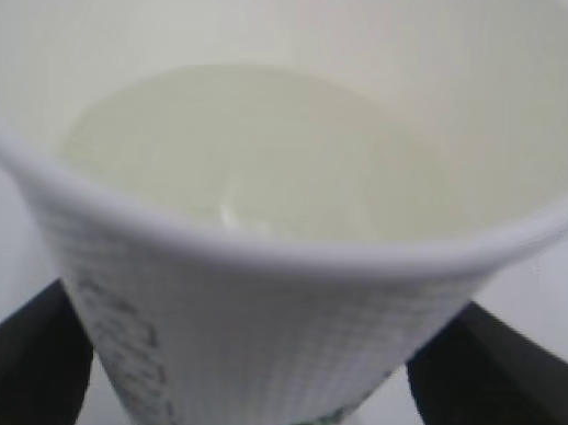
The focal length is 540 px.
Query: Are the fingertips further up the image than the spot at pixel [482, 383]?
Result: yes
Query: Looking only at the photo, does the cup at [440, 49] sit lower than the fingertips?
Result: no
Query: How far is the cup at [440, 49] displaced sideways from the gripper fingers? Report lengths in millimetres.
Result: right 35 millimetres
